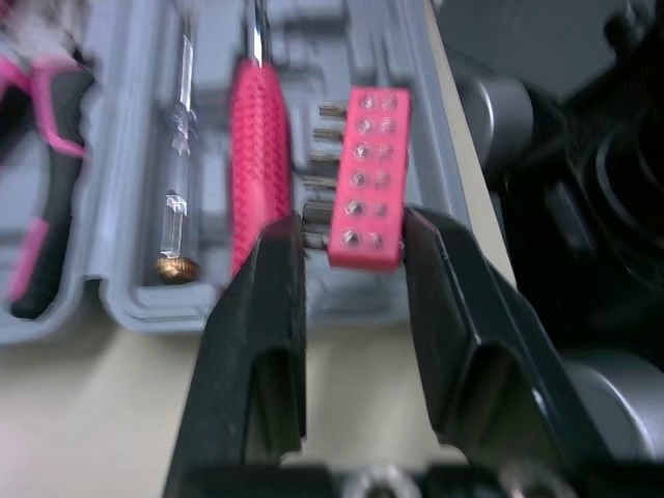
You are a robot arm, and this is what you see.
Which lies at the greater depth: the spot at (x=547, y=184) or the spot at (x=90, y=147)?
(1) the spot at (x=547, y=184) (2) the spot at (x=90, y=147)
1
What's the distance from my viewpoint to the spot at (x=299, y=438)?
(1) 68 millimeters (2) 111 millimeters
1
please estimate depth for the pink bit holder at (x=368, y=176)
(1) 97 millimeters (2) 60 millimeters (3) 156 millimeters
1
In this picture, how far from the camera is the spot at (x=42, y=71)?
(1) 100 millimeters (2) 151 millimeters (3) 66 millimeters (4) 44 millimeters
2
Is the spot at (x=182, y=199) at less than 60 millimeters from the camera?
(1) Yes (2) No
2
Looking at this photo, is the spot at (x=386, y=86) or the spot at (x=403, y=176) farther from where the picture was taken?
(1) the spot at (x=386, y=86) (2) the spot at (x=403, y=176)
1
